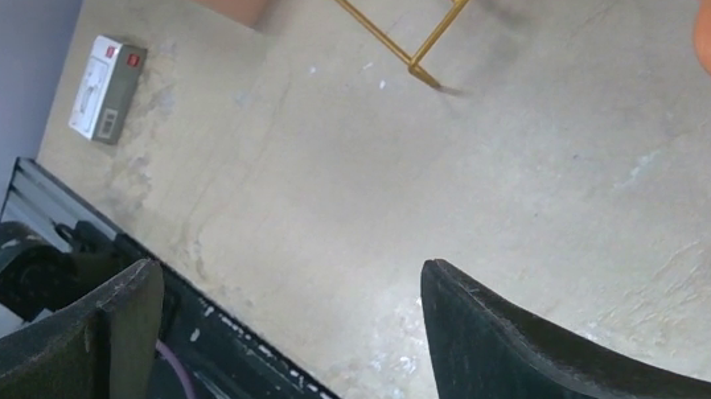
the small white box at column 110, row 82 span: 10.8 cm
